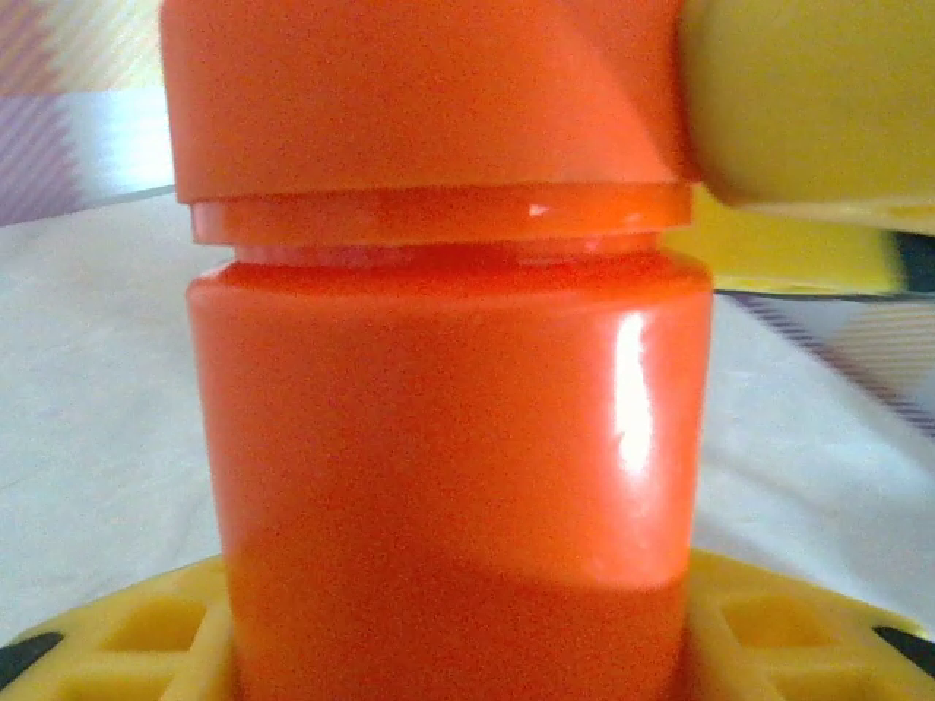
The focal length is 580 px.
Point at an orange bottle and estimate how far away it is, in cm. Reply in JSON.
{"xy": [453, 335], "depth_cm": 4.6}
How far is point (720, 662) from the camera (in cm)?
5.7
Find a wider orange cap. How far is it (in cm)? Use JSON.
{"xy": [300, 95], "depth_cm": 4.6}
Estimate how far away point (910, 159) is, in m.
0.04
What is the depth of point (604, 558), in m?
0.05
